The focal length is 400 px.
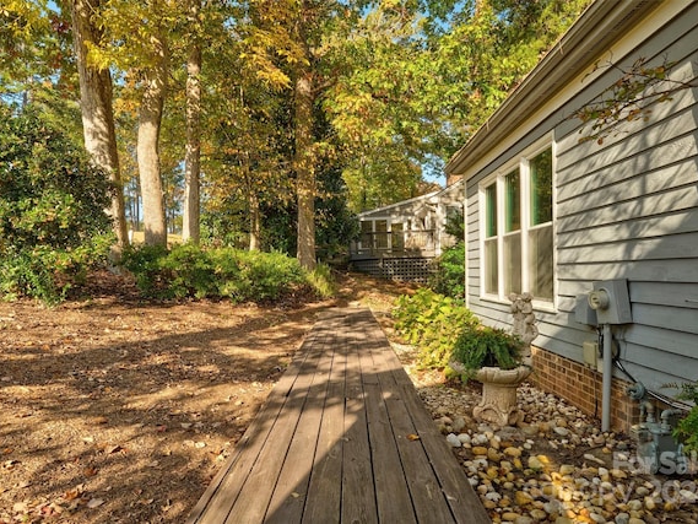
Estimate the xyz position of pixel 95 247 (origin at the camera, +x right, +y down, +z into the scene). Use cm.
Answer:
(-405, -23, 634)

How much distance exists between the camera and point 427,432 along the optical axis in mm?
2743

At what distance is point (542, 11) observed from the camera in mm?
10159

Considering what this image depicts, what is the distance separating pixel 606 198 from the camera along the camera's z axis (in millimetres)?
3263

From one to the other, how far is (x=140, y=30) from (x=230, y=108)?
389cm

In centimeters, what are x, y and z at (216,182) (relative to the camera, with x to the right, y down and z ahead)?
(-435, -261, 1308)

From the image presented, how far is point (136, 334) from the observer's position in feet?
18.7

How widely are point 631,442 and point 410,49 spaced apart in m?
10.9

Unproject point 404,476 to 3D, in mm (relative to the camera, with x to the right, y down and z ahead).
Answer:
(299, 1169, 2177)

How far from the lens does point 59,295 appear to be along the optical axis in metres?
6.58

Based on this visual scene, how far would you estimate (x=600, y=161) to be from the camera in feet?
11.0

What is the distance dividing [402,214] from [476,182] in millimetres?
15342

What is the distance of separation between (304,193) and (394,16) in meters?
6.59

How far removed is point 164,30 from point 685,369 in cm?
948

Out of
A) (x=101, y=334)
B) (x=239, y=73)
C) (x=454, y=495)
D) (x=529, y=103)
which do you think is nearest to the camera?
(x=454, y=495)

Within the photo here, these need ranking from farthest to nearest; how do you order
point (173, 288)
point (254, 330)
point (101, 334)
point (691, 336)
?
point (173, 288) → point (254, 330) → point (101, 334) → point (691, 336)

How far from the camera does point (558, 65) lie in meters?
3.61

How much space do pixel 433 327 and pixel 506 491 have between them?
3.41m

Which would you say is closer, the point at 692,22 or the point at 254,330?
the point at 692,22

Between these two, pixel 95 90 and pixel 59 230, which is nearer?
pixel 59 230

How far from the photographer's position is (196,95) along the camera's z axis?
10.6m

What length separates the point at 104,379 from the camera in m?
3.90

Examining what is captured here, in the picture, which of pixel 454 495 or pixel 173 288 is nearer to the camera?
pixel 454 495
